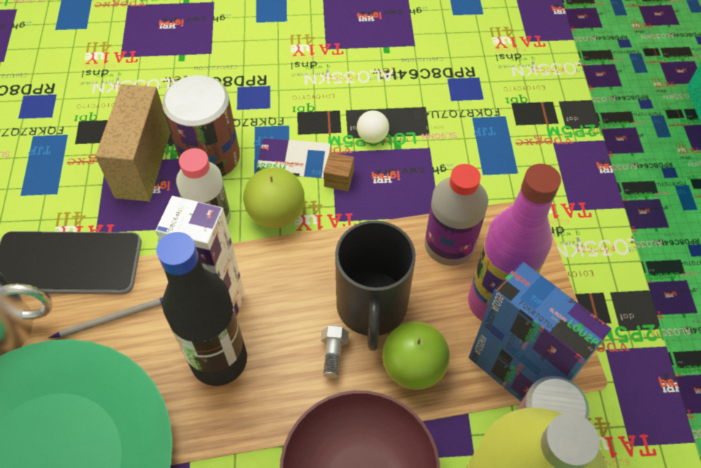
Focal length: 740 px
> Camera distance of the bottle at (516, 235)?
Around 66.3 centimeters.
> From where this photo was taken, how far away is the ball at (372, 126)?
Around 89.6 centimeters.
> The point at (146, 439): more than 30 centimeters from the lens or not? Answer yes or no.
Yes.
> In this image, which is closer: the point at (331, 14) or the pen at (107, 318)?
The pen at (107, 318).
